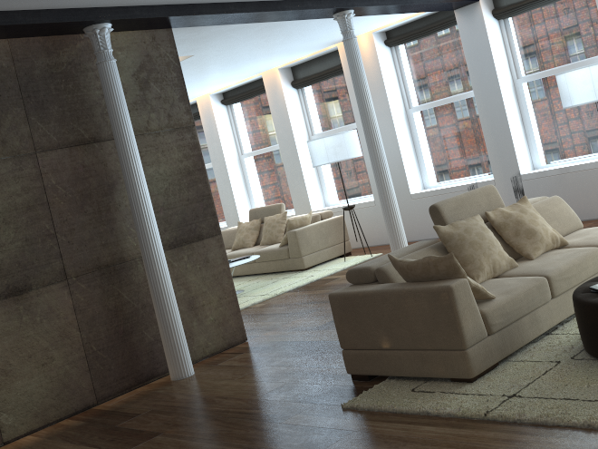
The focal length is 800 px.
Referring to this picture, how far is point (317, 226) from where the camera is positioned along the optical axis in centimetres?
1124

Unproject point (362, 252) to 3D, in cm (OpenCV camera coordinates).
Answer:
(92, 40, 1160)

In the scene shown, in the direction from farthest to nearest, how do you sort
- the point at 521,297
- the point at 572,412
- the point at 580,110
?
the point at 580,110, the point at 521,297, the point at 572,412

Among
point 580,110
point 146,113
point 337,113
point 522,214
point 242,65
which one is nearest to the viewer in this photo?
point 522,214

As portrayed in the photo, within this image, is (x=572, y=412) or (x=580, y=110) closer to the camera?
(x=572, y=412)

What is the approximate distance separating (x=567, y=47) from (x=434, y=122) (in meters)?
2.20

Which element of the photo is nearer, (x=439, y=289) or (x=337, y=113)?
(x=439, y=289)

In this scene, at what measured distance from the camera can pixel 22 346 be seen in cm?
598

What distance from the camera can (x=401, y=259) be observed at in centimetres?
487

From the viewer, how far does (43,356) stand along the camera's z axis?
6083 mm

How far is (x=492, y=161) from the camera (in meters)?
10.2

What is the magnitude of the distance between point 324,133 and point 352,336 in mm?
7796

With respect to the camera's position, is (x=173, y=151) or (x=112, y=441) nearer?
(x=112, y=441)

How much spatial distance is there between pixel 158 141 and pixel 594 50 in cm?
541

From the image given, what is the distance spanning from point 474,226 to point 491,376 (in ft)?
4.32

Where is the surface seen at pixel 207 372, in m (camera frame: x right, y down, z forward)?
(-0.73, 1.18, 6.53)

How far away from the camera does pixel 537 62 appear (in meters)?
9.83

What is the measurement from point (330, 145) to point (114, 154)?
437 centimetres

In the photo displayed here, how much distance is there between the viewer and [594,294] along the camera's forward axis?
448 centimetres

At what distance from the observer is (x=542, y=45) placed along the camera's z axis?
31.9ft

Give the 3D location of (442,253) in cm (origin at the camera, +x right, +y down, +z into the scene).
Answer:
(98, 20, 547)

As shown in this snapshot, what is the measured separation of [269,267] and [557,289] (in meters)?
6.63

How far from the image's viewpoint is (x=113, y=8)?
628 centimetres
